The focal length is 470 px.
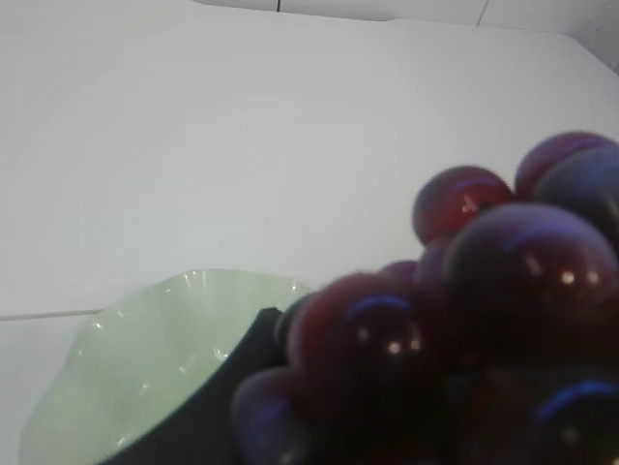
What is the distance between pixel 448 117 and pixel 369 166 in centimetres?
18.7

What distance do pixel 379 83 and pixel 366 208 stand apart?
280mm

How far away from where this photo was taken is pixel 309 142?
58.4 centimetres

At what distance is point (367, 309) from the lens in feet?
0.249

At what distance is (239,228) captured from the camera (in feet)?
1.527

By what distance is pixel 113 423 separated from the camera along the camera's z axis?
29.7 cm

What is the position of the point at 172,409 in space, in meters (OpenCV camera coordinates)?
(-0.094, 0.132, 0.328)

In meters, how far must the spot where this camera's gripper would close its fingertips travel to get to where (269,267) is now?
0.320

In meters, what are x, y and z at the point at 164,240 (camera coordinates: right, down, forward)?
(-0.133, 0.022, 0.437)

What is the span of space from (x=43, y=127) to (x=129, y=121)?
0.087m

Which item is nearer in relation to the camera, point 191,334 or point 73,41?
point 191,334

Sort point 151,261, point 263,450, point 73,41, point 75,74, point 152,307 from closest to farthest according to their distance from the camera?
point 263,450 < point 152,307 < point 151,261 < point 75,74 < point 73,41

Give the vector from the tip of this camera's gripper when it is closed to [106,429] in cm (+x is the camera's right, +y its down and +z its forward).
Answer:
(-12.6, 9.8, 17.1)

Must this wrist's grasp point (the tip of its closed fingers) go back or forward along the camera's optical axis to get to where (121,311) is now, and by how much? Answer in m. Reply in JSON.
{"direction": "forward", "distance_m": 0.202}

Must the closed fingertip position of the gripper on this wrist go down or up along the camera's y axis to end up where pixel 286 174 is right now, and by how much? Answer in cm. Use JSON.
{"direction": "up", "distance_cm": 7.8}

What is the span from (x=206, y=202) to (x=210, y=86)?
0.719 ft

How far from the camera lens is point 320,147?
1.905 ft

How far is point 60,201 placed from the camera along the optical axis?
44.8cm

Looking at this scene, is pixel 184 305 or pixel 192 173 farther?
pixel 192 173

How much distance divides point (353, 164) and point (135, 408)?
0.359 meters

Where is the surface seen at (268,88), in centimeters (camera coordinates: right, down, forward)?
(-5.7, -17.5, 65.3)

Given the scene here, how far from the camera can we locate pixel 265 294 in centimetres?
36.1

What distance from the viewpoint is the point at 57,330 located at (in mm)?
359

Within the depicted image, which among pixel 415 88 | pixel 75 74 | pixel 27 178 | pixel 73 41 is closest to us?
pixel 27 178

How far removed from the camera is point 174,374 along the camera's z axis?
0.337 metres

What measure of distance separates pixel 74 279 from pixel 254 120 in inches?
11.53

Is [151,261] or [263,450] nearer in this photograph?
[263,450]
